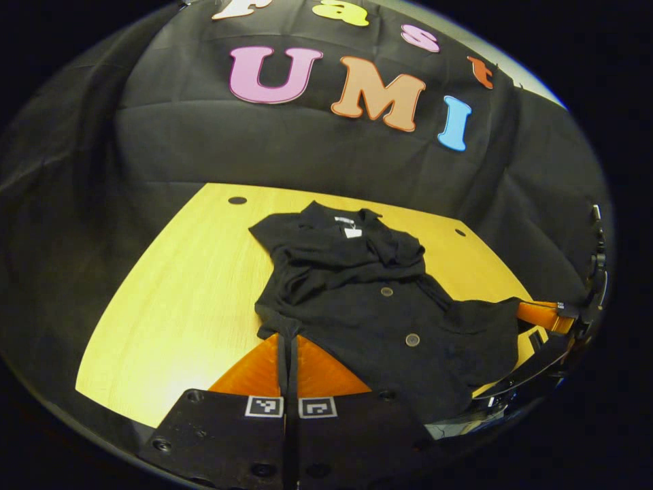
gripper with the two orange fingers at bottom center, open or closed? Closed
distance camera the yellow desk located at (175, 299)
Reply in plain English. Estimated at 24.9 cm.
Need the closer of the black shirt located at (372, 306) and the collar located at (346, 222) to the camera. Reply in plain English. That would be the black shirt.
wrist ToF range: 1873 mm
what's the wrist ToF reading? The wrist ToF reads 1873 mm.
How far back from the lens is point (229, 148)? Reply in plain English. It's about 61.4 cm away.
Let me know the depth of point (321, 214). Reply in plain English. Looks like 54.5 cm.
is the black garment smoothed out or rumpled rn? It's rumpled, with the fabric bunched up in the middle.
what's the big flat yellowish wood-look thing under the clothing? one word Table
